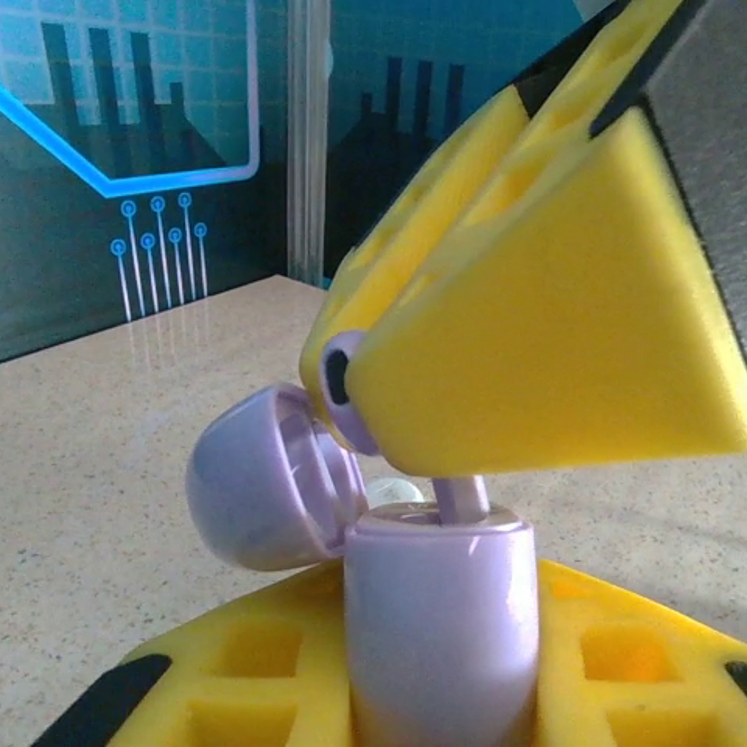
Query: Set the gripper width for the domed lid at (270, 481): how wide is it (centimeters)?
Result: It measures about 1.7 centimeters.
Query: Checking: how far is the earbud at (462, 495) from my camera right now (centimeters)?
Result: Roughly 6.5 centimeters from the viewpoint.
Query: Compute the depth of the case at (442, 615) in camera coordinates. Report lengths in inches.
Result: Around 2.2 inches.
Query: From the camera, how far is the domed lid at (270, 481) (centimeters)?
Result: It's about 5.9 centimeters away.
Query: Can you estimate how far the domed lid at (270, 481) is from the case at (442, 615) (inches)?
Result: 0.8 inches or so.
